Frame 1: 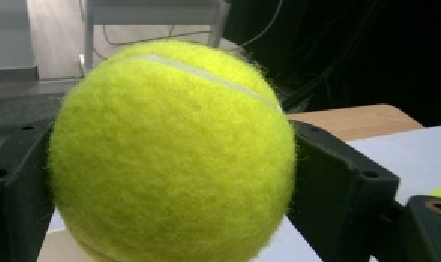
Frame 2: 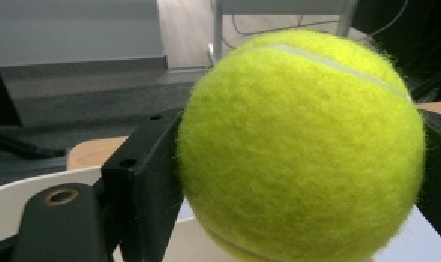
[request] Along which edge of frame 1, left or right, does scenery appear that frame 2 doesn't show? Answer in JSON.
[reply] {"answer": "right"}
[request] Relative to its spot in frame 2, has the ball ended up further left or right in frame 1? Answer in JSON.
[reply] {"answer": "left"}
